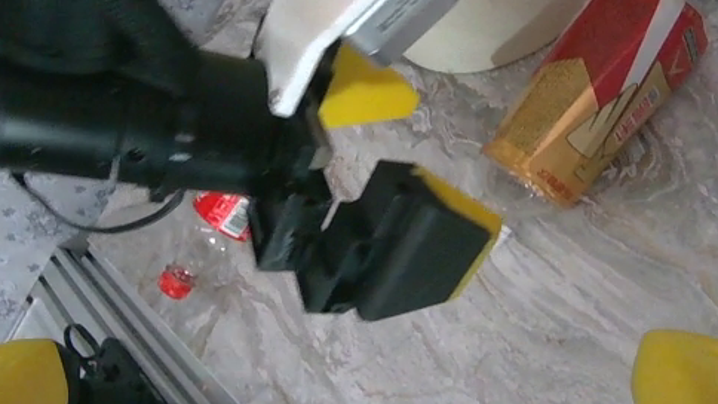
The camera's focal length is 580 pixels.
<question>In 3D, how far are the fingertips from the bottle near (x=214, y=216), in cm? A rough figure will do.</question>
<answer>42 cm.</answer>
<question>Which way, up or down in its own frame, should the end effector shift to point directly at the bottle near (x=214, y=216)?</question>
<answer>Down.</answer>
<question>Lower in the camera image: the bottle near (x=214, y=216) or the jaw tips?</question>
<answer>The jaw tips.</answer>
